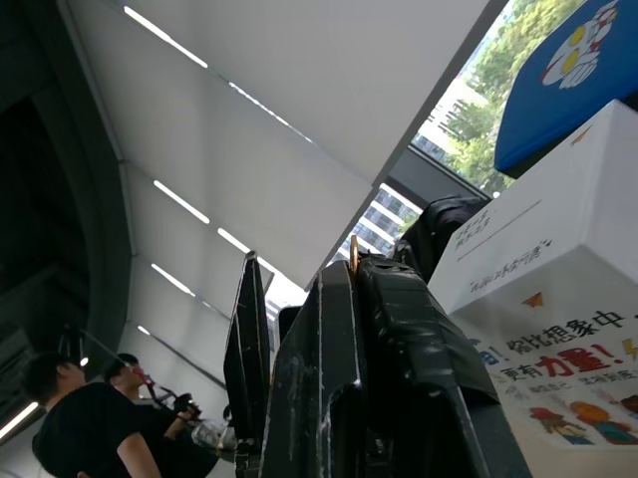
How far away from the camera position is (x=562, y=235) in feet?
0.559

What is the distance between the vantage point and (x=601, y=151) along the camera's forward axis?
0.602 ft

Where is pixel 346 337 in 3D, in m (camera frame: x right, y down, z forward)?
(0.005, 0.015, 0.061)

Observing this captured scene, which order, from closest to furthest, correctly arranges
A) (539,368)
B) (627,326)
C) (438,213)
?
(627,326)
(539,368)
(438,213)

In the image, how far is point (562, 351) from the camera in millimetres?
198

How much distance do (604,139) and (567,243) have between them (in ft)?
0.221

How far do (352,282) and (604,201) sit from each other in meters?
0.145

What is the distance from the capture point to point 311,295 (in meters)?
0.074

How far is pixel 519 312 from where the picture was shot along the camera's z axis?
0.198 m

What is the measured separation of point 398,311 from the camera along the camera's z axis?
2.58 inches

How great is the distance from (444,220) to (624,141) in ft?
2.682

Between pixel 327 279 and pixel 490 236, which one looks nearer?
pixel 327 279

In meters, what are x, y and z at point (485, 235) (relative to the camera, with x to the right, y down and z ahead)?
(0.116, -0.003, 0.263)

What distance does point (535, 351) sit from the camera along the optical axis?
0.211 m

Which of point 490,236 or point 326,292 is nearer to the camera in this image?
point 326,292

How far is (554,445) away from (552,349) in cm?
11.5

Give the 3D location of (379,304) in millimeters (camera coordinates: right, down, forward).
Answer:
(11, 11, 68)

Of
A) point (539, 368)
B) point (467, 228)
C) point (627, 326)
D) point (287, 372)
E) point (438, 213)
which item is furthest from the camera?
point (438, 213)

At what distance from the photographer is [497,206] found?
0.916 feet

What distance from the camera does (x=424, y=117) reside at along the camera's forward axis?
0.926m

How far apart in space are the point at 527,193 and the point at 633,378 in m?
0.112

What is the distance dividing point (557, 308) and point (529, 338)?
0.106ft
